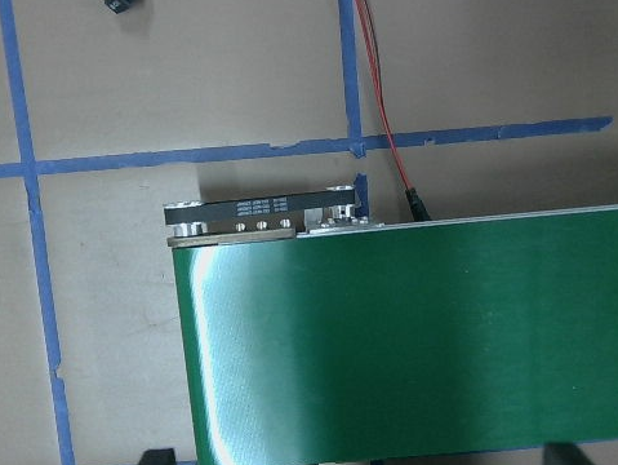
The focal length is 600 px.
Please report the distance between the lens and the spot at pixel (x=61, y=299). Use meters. around 0.445 m
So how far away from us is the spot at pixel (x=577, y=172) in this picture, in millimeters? around 436 mm
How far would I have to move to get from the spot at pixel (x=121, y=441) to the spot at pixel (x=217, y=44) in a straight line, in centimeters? around 30.6 cm
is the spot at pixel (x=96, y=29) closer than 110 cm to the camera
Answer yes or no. yes
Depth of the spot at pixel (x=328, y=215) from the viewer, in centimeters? around 40.2 cm
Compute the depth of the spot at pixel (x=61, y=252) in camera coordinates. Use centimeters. around 44.1 cm
